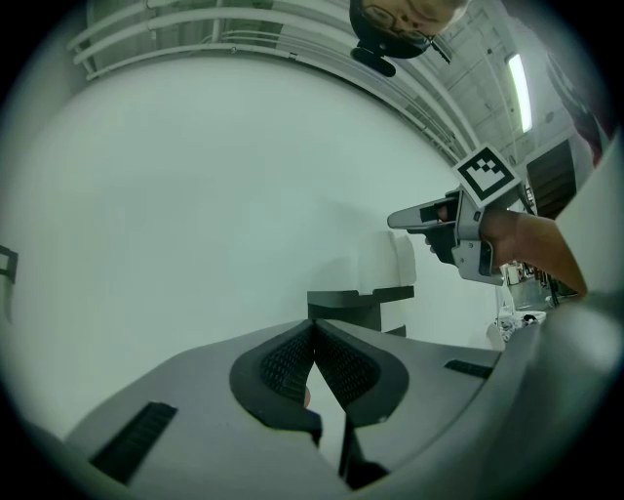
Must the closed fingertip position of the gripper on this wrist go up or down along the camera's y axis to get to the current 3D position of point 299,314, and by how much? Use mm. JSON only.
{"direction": "down", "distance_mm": 60}

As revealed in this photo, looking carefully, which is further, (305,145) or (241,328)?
(305,145)

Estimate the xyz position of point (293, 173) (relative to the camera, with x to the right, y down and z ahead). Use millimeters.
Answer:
(-40, -165, 299)

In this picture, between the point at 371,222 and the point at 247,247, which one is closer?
the point at 247,247

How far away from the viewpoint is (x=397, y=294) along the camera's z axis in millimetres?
204

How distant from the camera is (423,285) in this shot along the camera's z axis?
370mm

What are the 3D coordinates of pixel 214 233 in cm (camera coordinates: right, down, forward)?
(-16.2, -2.5, 22.0)

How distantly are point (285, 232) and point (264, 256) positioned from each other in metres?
0.06

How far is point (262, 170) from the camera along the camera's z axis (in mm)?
276

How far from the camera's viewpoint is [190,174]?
0.732 feet

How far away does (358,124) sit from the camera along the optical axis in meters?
0.47

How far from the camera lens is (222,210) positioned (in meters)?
0.23

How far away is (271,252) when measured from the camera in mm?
247

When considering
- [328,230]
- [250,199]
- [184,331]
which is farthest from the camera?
[328,230]

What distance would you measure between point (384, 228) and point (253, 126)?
1.417 ft

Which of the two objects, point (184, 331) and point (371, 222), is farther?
point (371, 222)

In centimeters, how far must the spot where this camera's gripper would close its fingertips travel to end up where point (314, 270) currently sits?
15.7

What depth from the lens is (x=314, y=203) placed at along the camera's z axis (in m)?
0.30

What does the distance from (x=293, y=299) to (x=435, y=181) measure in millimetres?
860

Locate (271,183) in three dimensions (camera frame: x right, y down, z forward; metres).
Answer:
(-0.081, -0.132, 0.276)

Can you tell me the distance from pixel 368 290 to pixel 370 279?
1.8cm

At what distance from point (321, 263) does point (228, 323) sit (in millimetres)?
189

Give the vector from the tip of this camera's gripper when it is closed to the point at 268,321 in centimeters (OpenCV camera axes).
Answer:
(-7.8, 6.5, 10.9)

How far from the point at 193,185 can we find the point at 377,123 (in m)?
0.79

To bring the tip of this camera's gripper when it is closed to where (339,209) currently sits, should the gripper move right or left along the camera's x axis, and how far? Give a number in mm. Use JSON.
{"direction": "right", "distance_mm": 53}

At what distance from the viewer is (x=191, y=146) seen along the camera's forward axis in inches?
9.23

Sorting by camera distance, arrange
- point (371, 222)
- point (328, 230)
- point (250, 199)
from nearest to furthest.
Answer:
point (250, 199) < point (328, 230) < point (371, 222)
